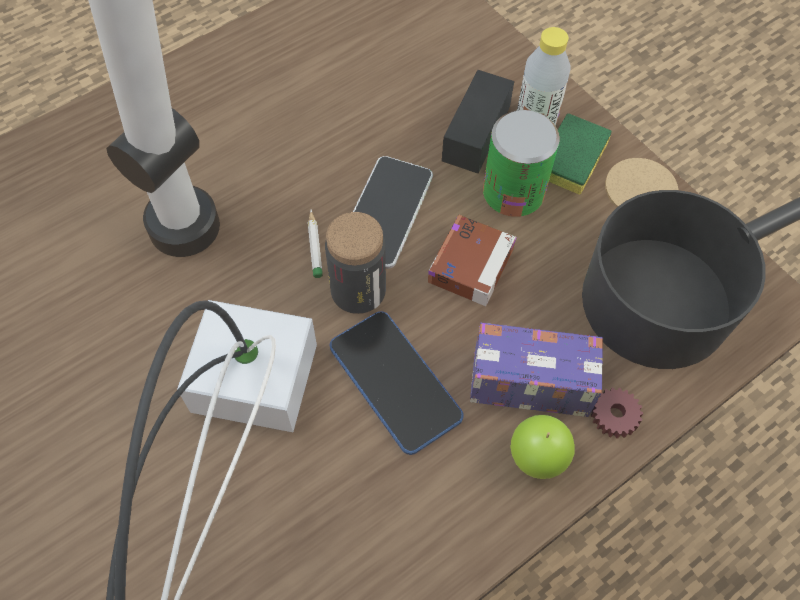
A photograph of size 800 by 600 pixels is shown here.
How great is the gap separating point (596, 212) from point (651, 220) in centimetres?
7.6

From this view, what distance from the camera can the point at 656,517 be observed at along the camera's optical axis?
59.78 inches

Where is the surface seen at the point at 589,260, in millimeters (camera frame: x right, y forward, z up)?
(218, 979, 45)

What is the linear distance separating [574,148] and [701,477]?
2.646ft

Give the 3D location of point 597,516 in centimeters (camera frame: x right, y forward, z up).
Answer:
(35.2, 151.8, -38.6)

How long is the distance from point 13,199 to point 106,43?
1.314ft

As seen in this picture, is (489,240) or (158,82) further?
(489,240)

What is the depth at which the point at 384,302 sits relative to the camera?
95.0cm

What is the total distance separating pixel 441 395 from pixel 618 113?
1.283 m

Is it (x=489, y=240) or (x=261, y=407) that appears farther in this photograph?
(x=489, y=240)

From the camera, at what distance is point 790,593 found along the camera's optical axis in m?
1.458

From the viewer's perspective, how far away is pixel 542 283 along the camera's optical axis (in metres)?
0.964

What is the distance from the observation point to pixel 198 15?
210.2cm

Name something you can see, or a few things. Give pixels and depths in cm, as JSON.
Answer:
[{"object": "pencil", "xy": [314, 246], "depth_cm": 97.3}, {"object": "pot", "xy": [676, 276], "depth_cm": 96.5}]

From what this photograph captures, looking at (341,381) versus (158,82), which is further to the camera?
(341,381)

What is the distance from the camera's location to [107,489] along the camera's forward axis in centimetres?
84.7

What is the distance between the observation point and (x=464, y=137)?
39.46 inches

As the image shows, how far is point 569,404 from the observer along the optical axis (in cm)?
86.4
